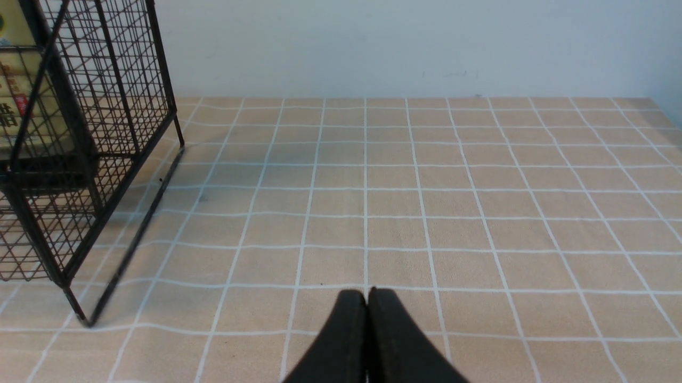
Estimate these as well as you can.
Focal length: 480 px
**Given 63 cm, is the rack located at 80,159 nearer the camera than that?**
yes

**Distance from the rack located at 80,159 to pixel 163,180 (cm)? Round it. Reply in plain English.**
The distance from pixel 163,180 to the rack located at 80,159 is 14 cm.

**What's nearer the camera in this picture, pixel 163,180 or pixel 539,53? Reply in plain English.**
Depth-wise, of pixel 163,180 and pixel 539,53, the nearer is pixel 163,180.

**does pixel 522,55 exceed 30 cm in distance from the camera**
yes

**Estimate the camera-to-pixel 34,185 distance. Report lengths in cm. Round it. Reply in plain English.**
The estimated depth of pixel 34,185 from the camera is 35 cm.

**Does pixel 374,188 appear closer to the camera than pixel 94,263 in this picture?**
no

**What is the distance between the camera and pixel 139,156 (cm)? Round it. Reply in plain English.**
Pixel 139,156 is at a depth of 42 cm.

